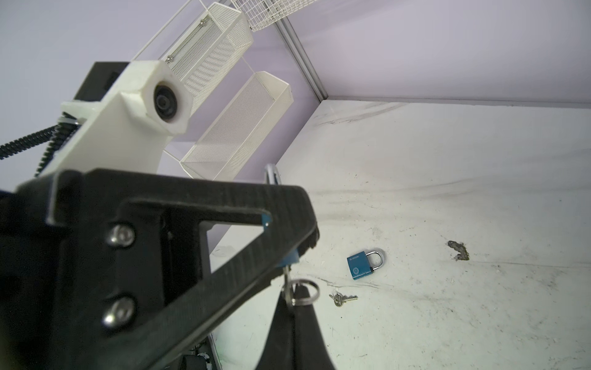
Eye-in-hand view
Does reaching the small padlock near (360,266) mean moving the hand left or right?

Right, as far as I can tell.

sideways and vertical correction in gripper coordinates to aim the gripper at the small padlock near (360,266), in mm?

Shift 124 mm to the right and 206 mm down.

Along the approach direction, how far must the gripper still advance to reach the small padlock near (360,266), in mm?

199 mm.

